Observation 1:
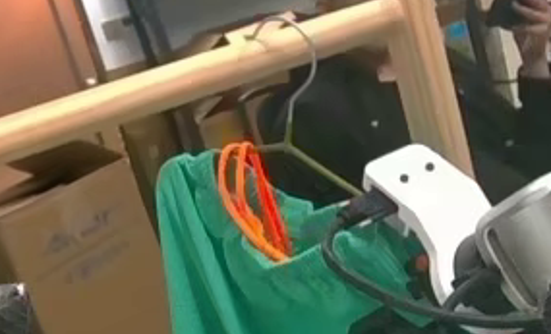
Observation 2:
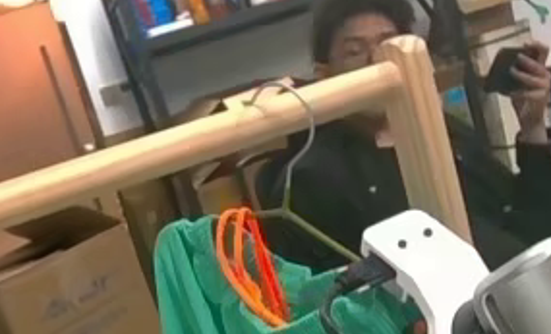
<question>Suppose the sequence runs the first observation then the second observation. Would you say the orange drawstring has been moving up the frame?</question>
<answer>No.</answer>
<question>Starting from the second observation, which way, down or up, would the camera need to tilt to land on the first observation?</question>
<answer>Down.</answer>
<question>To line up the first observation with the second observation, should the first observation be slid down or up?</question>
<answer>Down.</answer>
